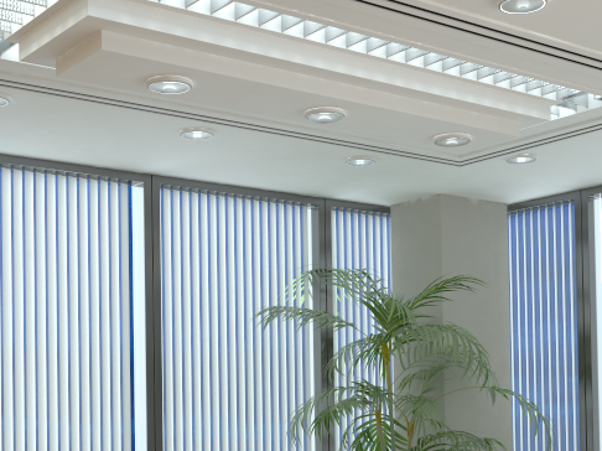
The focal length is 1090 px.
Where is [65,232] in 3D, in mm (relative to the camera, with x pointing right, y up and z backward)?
(-1659, -53, -7746)

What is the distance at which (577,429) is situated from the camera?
883cm

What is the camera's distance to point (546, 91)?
632 cm

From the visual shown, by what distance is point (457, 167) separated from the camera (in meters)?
8.01

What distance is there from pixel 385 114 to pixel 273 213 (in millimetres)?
3030

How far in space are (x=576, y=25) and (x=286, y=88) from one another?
1.39m

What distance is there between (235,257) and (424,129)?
2762 mm

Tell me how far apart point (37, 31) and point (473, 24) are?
6.49 feet

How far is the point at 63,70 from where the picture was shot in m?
5.16

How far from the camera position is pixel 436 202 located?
9001mm

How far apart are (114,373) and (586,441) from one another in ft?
12.3

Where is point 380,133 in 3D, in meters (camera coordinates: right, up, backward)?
(0.45, 0.51, -6.34)

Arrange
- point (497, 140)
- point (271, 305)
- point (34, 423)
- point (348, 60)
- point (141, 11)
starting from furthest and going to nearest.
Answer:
1. point (271, 305)
2. point (34, 423)
3. point (497, 140)
4. point (348, 60)
5. point (141, 11)

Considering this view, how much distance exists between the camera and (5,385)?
23.9ft

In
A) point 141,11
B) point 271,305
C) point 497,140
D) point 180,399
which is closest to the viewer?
point 141,11

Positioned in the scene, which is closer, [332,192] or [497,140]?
[497,140]

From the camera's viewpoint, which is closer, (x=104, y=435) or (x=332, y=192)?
(x=104, y=435)

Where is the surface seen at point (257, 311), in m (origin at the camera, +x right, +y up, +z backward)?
(-0.35, -0.68, -8.62)

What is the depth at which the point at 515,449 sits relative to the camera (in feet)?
30.6

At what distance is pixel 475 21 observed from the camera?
5112 mm

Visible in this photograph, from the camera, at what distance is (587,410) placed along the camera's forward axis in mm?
8589

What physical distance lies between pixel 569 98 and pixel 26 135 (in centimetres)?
330

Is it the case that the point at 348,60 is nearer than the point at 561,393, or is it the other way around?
the point at 348,60
